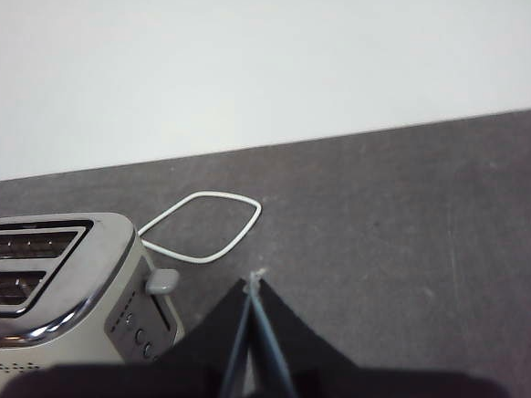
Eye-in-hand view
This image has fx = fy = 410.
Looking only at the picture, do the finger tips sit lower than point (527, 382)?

No.

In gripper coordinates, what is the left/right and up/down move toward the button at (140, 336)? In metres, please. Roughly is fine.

Left: 0.10 m / down: 0.17 m.

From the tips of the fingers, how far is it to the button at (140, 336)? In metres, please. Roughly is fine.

About 0.27 m.

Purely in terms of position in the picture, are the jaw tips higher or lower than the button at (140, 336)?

Higher.

